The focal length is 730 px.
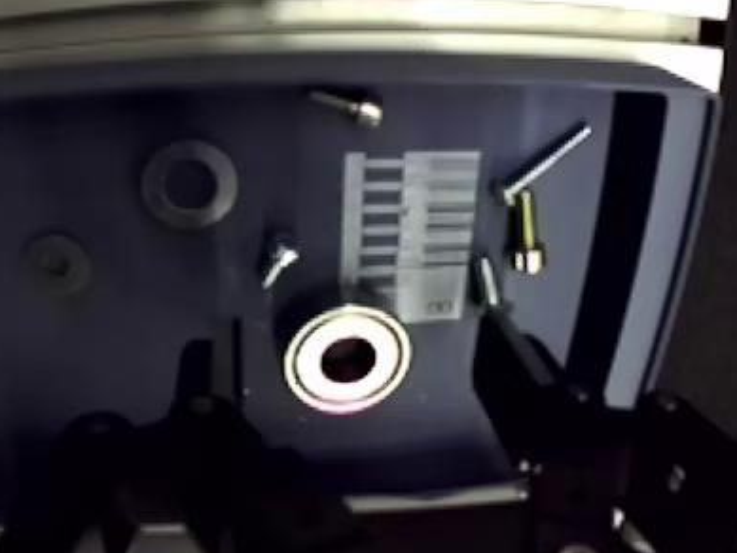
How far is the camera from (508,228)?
0.641 ft

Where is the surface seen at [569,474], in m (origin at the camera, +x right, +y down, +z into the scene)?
(0.032, 0.031, 0.109)

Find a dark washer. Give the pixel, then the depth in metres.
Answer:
(188,184), 0.171 metres

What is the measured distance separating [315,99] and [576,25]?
0.077m

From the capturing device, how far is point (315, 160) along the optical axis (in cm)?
17.6

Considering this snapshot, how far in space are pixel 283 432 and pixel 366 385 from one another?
32 millimetres

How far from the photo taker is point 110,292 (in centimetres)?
18.1

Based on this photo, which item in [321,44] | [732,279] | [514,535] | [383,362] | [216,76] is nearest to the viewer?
[514,535]

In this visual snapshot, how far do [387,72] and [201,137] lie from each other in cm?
4.7

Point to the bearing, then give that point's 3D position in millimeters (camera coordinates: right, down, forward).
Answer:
(347, 358), at (-6, 23, 202)

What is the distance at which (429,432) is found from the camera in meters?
0.224

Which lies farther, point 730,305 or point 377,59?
point 730,305

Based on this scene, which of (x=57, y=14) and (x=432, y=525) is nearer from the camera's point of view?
(x=432, y=525)

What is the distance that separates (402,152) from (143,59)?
0.221ft

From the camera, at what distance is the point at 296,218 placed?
0.182 meters

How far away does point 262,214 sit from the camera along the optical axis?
180 mm

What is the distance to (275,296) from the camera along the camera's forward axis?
0.627 ft

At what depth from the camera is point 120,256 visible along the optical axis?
0.580 feet

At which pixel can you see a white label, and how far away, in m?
(408,226), 0.189 m

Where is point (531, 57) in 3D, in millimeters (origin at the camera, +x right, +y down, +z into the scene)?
(44, -56, 180)
